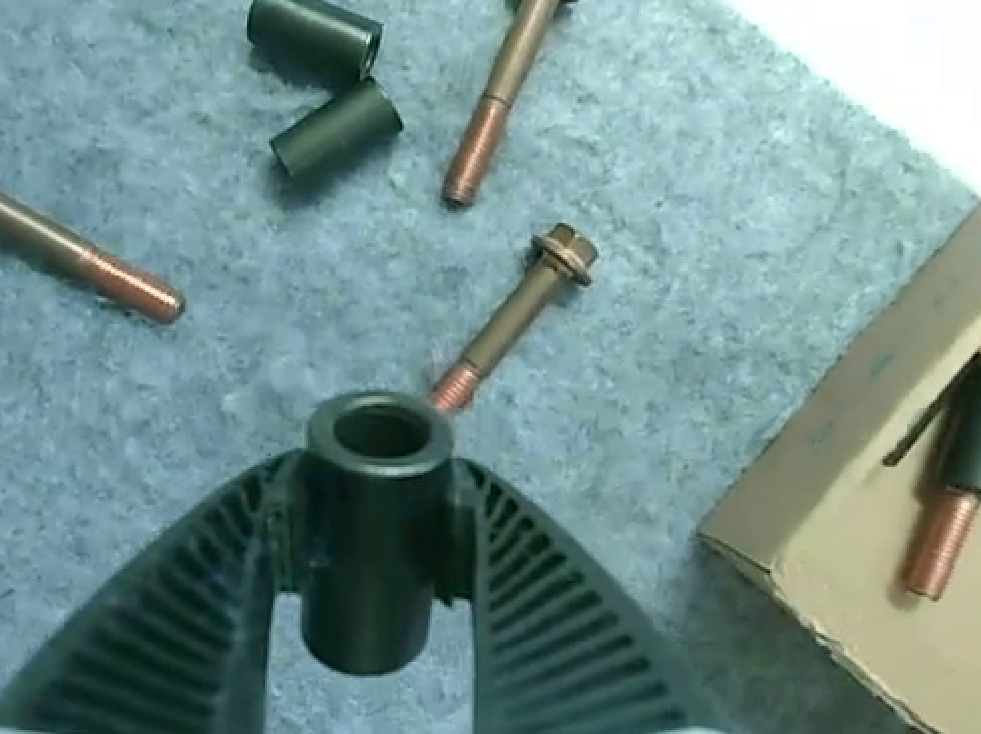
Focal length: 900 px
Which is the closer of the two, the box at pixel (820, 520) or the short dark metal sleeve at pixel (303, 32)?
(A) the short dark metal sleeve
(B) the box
(B) the box

